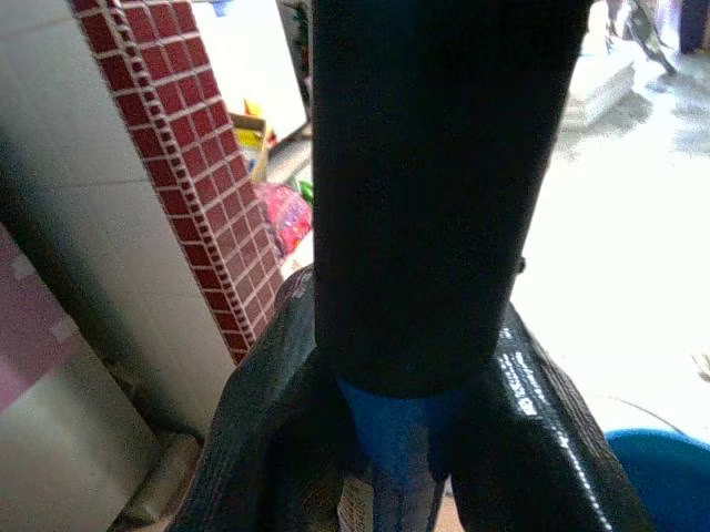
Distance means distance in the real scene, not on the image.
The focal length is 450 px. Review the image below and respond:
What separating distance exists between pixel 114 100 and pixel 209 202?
194 mm

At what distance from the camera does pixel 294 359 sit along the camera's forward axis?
0.062 m

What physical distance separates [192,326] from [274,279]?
186mm

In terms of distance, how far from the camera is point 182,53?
0.678 m

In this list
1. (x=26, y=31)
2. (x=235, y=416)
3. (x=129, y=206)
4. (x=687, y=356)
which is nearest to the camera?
(x=235, y=416)

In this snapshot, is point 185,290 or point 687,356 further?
point 687,356

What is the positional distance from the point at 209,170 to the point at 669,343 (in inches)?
44.74

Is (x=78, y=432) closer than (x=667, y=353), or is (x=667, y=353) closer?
(x=78, y=432)

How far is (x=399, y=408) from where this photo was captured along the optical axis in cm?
6.1

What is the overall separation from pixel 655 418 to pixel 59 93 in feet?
4.192

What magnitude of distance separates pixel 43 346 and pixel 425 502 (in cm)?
92.9

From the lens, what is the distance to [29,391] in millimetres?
780

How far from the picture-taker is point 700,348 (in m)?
1.070

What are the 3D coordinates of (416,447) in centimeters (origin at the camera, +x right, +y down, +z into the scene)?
(0.9, 2.7, 6.5)

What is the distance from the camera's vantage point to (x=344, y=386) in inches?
2.43

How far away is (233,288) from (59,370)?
364 millimetres

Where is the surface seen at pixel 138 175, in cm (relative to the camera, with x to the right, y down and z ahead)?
(-35.0, -13.8, 72.8)

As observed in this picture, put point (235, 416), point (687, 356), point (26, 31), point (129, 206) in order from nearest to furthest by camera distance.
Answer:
point (235, 416) < point (26, 31) < point (129, 206) < point (687, 356)

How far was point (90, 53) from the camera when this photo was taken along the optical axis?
62.2cm

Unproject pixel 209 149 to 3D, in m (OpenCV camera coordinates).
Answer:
(-0.238, -0.183, 0.736)

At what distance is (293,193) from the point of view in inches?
45.12

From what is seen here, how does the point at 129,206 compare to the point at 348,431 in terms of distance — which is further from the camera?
the point at 129,206

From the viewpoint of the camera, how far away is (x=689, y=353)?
3.502 ft
